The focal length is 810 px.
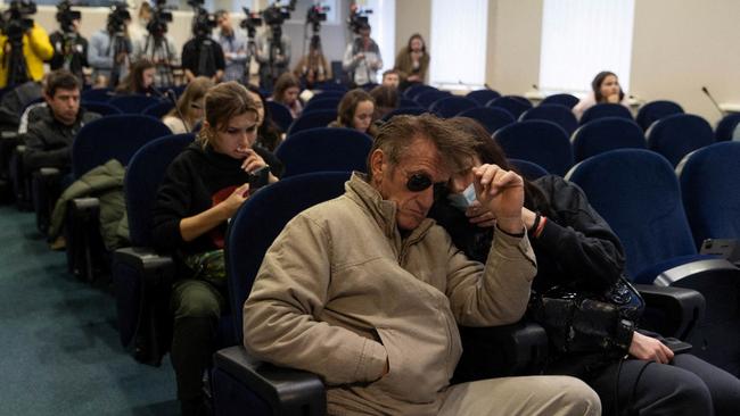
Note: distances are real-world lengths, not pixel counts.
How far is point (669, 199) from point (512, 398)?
47.6 inches

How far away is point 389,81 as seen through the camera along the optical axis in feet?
27.1

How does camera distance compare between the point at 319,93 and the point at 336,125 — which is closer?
the point at 336,125

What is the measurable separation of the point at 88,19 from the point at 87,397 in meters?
10.4

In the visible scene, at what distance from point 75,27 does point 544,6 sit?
5496 mm

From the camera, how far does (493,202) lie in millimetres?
1666

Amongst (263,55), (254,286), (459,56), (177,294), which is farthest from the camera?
(459,56)

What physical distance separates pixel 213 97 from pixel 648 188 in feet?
4.57

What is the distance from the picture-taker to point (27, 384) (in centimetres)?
281

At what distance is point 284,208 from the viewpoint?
195 cm

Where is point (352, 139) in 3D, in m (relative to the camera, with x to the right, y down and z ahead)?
(-0.07, -0.27, 3.21)

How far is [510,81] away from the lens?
10.5 m

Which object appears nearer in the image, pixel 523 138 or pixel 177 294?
pixel 177 294

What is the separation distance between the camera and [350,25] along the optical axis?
1052 cm

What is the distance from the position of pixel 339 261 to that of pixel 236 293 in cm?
33

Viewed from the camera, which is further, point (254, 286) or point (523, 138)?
point (523, 138)

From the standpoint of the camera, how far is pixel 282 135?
439 centimetres

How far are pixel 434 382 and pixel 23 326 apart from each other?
7.86ft

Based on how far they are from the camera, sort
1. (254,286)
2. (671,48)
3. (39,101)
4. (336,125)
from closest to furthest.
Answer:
(254,286) < (336,125) < (39,101) < (671,48)

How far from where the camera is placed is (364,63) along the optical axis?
32.2 feet

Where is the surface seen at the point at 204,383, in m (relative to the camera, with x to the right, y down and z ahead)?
(-0.47, 0.49, 2.28)

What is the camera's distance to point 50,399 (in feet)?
8.87

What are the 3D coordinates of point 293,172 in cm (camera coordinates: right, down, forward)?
(-30, -14, 313)
